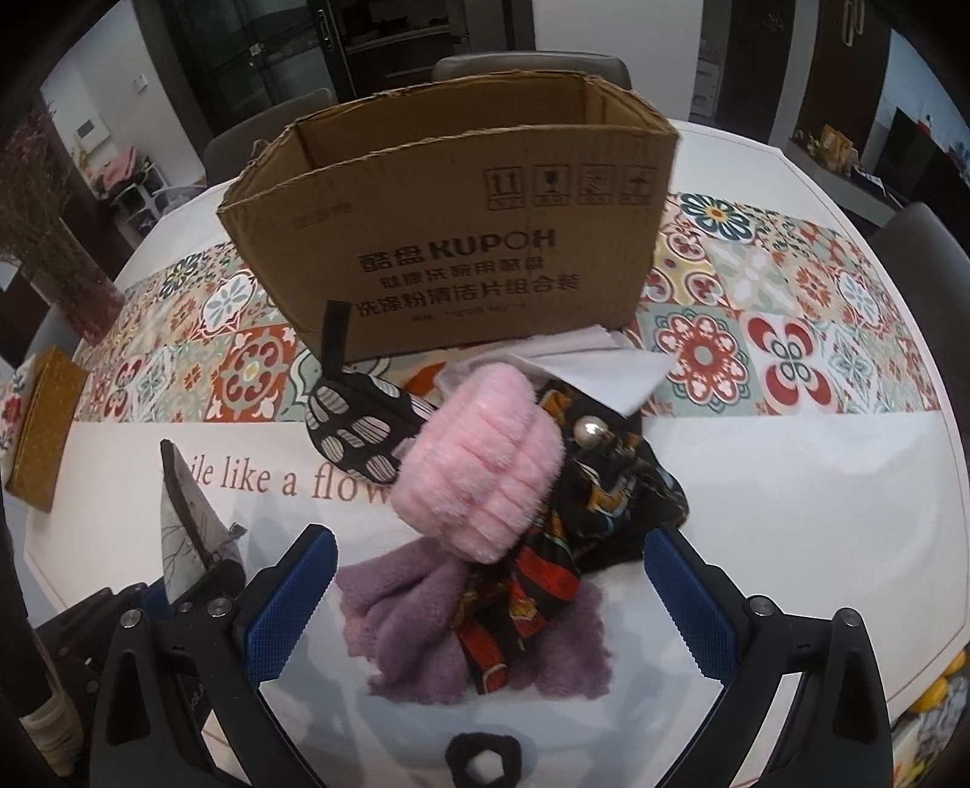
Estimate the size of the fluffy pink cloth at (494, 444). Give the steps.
Actual span ~ 7.6 cm
Opposite edges: (438, 538), (530, 385)
Span in the image = sqrt((530 - 438)**2 + (538 - 385)**2) = 179 px
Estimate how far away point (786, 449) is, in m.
0.204
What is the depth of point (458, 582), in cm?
16.8
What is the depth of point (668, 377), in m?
0.237
